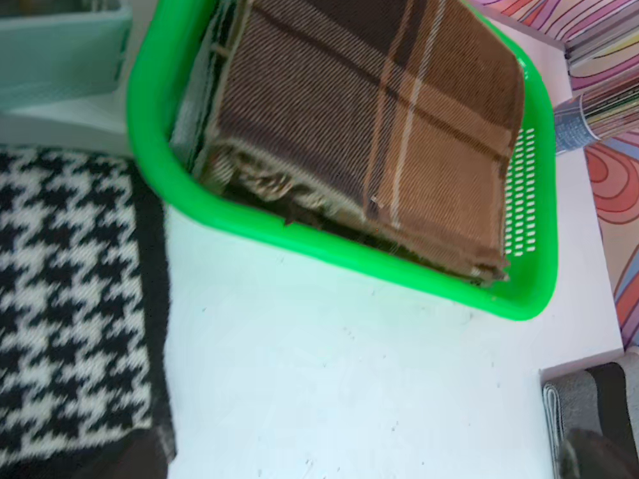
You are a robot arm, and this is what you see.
- Tell which is farther away: the surface at 448,330 or the surface at 326,437. Use a full sentence.
- Of the surface at 448,330 and the surface at 326,437, the one farther from the camera is the surface at 448,330.
- What's the spatial distance between the surface at 398,447 and the surface at 151,352? Use a full sentence.
- The surface at 398,447 and the surface at 151,352 are 23.4 centimeters apart.
- From the camera's point of view, which is nearer: the surface at 4,478 or the surface at 313,8? Use a full sentence.
- In the comparison between the surface at 4,478 and the surface at 313,8, the closer to the camera is the surface at 4,478.
